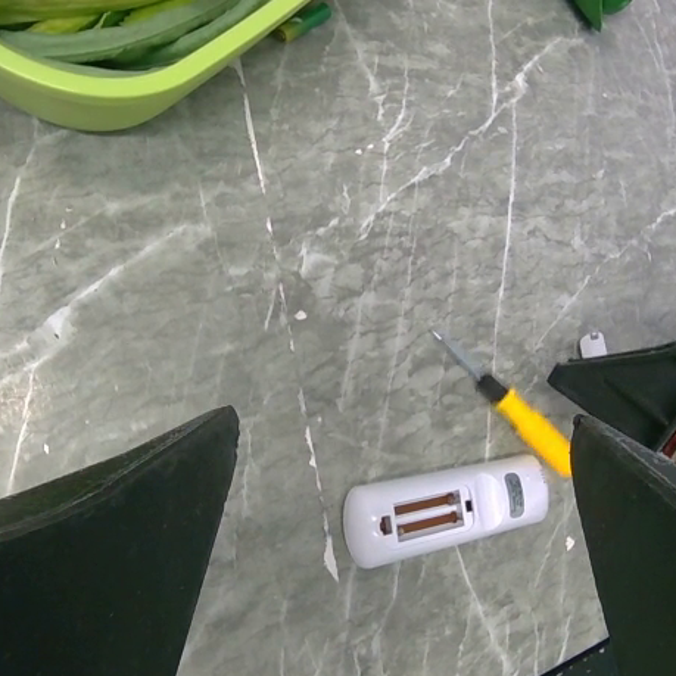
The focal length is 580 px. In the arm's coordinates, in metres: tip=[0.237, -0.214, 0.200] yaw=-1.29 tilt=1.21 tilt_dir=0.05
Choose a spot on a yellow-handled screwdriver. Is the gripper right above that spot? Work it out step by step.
Yellow-handled screwdriver: pixel (526, 420)
Going straight down, the gripper lands at: (230, 467)
Offset right in the image ~ 0.186 m
Offset up in the image ~ 0.039 m
Image right, in the arm's axes = (cos(yaw), sin(yaw)) = (cos(-1.29), sin(-1.29)) = (0.277, -0.961)
Image up, in the arm's axes = (-sin(yaw), cos(yaw)) = (0.961, 0.277)
Move = offset right * image right + offset up * image up = 0.186 * (0.277, -0.961) + 0.039 * (0.961, 0.277) = (0.089, -0.168) m
New position = tip + move = (0.237, -0.214) + (0.089, -0.168) = (0.326, -0.382) m
Length of the move = sqrt(0.089**2 + (-0.168)**2) = 0.190 m
Lined up (within 0.02 m)? 0.190 >= 0.02, so no
